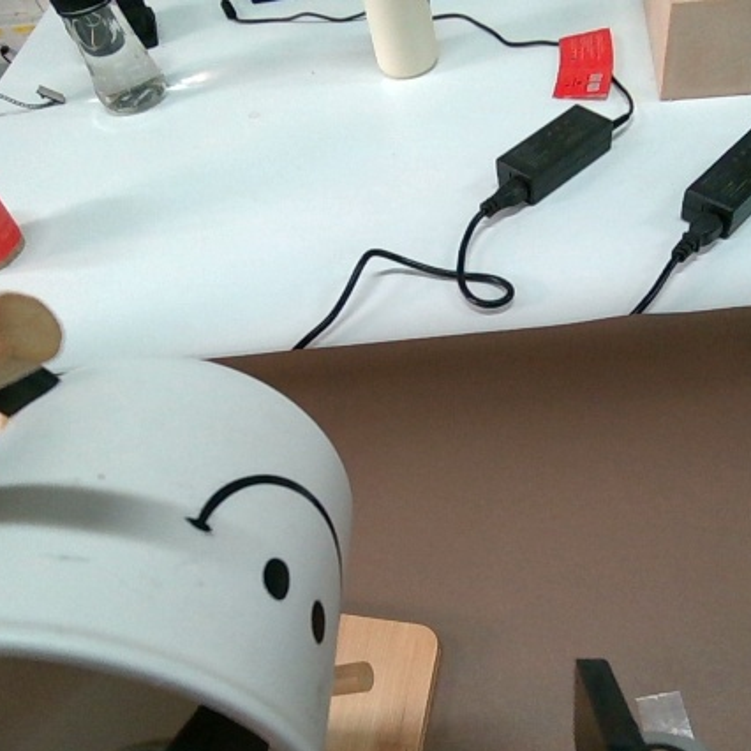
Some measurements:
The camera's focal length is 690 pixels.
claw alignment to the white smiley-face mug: 44 millimetres left and 45 millimetres up
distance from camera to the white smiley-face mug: 111 millimetres
